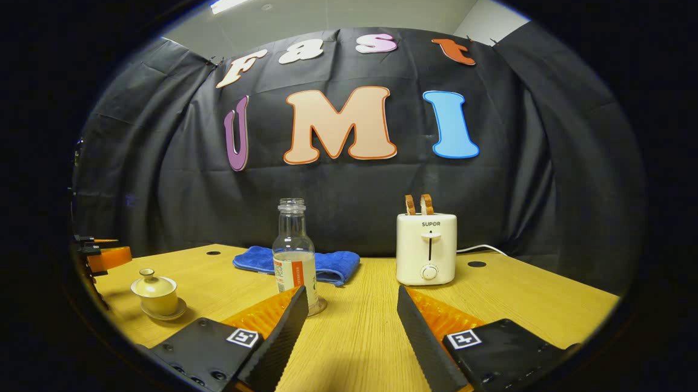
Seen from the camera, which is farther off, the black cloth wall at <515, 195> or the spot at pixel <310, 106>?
spot at pixel <310, 106>
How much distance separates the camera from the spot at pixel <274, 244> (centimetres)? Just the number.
24.8
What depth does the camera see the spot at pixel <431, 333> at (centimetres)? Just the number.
6.9
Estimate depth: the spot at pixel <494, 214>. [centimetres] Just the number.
49.4
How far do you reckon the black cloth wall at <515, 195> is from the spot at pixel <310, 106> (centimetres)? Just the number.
79.8
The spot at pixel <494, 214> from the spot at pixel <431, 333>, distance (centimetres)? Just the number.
60.1
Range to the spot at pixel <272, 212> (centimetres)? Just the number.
65.2
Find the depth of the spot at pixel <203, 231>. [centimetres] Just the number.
72.6
